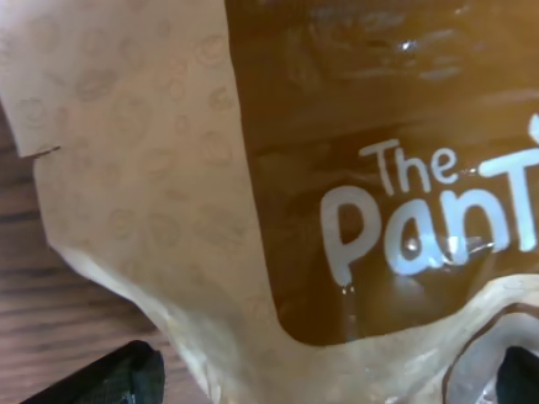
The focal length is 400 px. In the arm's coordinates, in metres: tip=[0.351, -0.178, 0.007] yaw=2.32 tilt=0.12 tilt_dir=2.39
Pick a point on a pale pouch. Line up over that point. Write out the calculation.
Pale pouch: at (112, 68)
Spot straight below the gripper: (322, 364)
Error right in the picture: about -0.039 m
Error up in the picture: about 0.065 m
Picture right, in the arm's axes = (cos(yaw), sin(yaw)) = (cos(2.32), sin(2.32)) = (-0.681, 0.732)
Picture up, in the arm's axes = (-sin(yaw), cos(yaw)) = (-0.732, -0.681)
Move = error right * picture right + error up * picture up = -0.039 * (-0.681, 0.732) + 0.065 * (-0.732, -0.681) = (-0.021, -0.073) m
New position = tip + move = (0.351, -0.178) + (-0.021, -0.073) = (0.330, -0.251) m
Distance to move = sqrt((-0.021)^2 + (-0.073)^2) = 0.076 m
Lined up before the move (within 0.02 m)? 0.076 >= 0.02, so no
